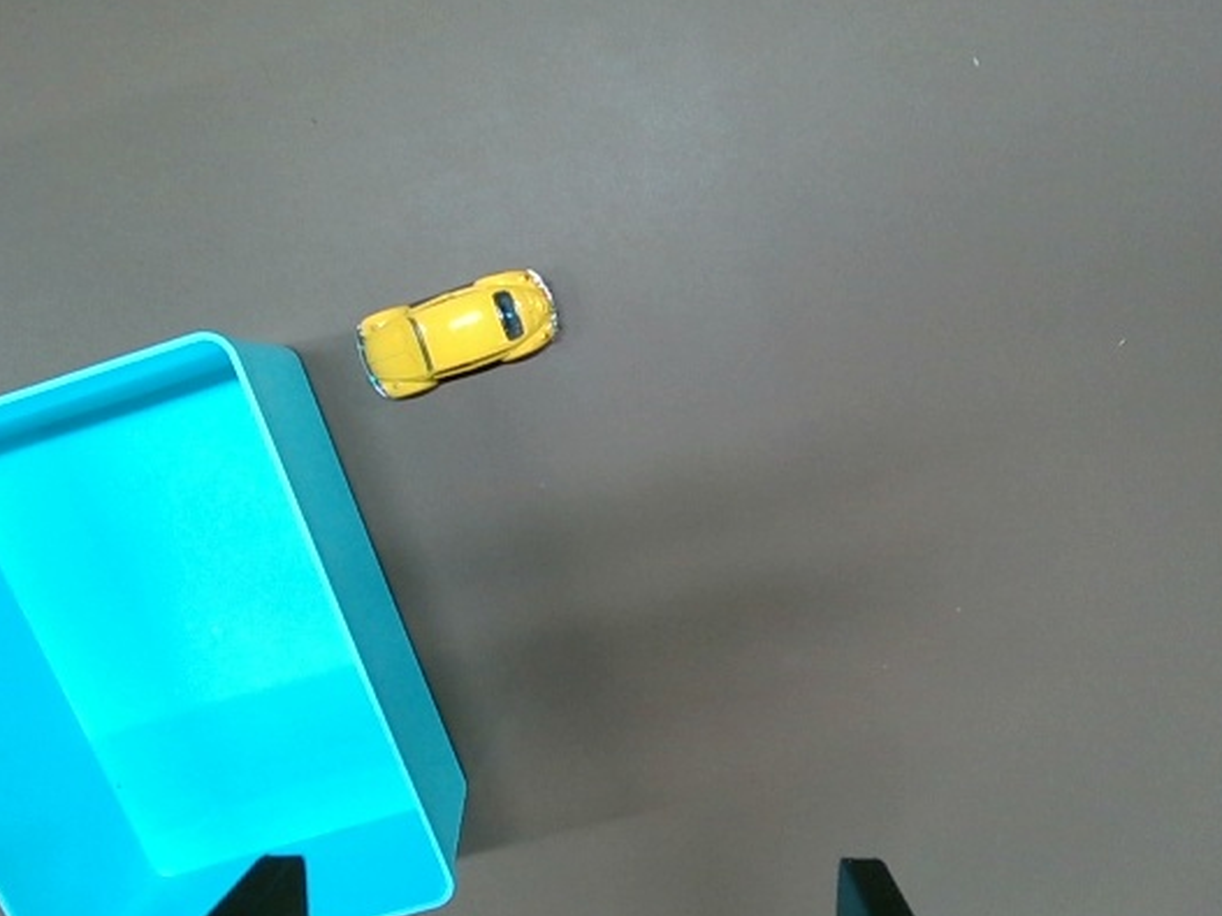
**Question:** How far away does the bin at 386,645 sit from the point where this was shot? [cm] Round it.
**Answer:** Roughly 50 cm.

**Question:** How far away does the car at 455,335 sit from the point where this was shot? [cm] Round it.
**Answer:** Roughly 48 cm.

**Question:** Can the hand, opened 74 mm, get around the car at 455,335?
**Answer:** yes

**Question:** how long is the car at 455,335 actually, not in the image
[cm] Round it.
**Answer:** About 11 cm, I think.

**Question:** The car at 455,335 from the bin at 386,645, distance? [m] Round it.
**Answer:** Around 0.18 m, point to point.

